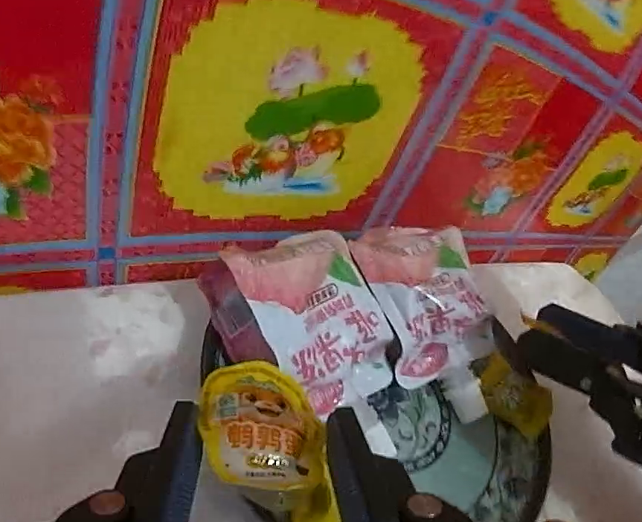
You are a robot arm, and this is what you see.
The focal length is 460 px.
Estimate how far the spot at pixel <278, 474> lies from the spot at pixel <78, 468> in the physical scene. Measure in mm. 82 mm.
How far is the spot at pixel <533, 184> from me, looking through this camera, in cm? 29.6 cm.
